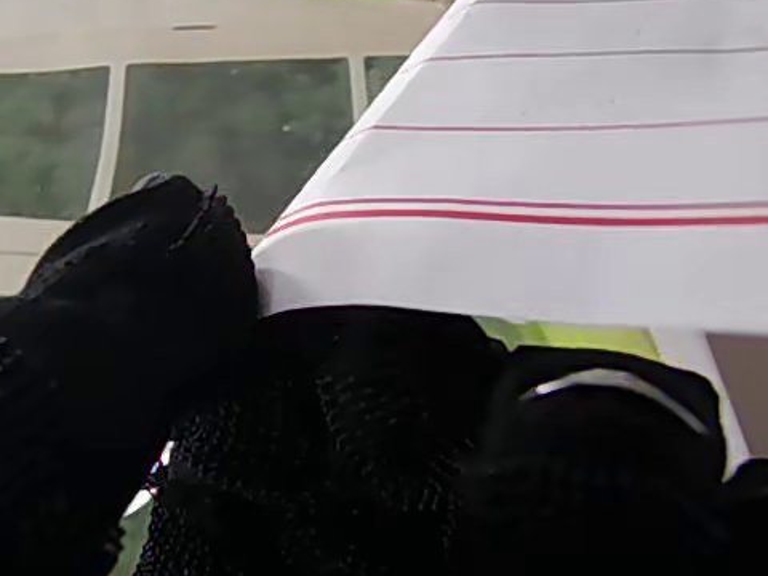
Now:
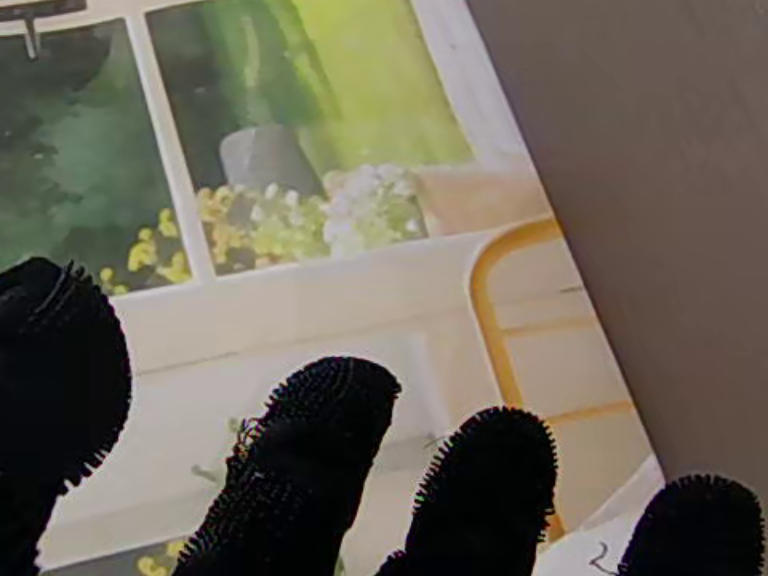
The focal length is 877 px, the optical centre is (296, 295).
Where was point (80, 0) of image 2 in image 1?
hidden
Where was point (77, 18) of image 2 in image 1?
hidden
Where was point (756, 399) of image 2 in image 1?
out of view
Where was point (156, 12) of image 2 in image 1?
hidden
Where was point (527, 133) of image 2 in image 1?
out of view
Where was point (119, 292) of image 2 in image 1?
out of view
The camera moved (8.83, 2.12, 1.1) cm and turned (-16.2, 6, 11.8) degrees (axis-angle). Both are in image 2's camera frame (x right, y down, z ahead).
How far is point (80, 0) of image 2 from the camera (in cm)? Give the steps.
In image 1: hidden, so can't triangulate
Depth by eye ≈ 54.5 cm
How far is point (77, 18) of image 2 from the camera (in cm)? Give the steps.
In image 1: hidden, so can't triangulate
Depth by eye ≈ 53.9 cm
